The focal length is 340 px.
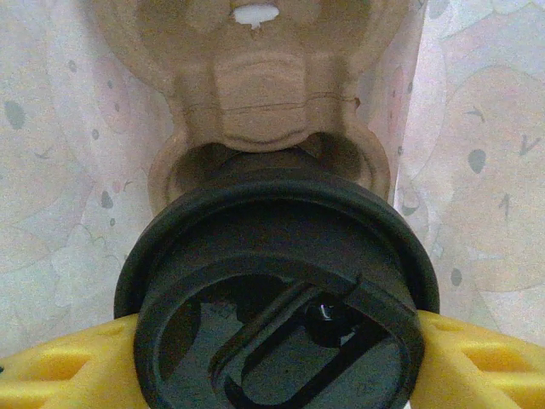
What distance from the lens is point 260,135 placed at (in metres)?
0.13

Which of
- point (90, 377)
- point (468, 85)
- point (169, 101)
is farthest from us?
point (169, 101)

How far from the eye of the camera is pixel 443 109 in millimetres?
108

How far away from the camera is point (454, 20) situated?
0.10 meters

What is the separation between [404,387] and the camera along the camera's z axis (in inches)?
3.15

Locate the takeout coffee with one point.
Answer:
(278,290)

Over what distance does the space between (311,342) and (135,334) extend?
0.04m

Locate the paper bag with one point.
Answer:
(52, 171)

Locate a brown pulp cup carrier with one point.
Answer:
(256, 93)

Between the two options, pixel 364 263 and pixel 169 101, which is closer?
pixel 364 263

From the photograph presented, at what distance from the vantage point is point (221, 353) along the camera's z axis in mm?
80

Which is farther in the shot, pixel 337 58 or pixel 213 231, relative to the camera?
pixel 337 58

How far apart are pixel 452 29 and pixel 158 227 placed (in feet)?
0.33

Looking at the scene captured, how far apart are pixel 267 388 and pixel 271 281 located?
3.1cm

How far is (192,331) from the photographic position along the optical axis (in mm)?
77

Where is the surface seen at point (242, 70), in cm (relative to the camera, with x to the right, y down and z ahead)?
(-1.1, -4.7, 11.8)

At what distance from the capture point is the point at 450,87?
0.339 ft

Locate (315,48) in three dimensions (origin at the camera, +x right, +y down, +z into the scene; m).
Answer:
(0.015, -0.056, 0.120)

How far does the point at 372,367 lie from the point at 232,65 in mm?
103

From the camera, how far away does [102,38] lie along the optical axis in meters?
0.12
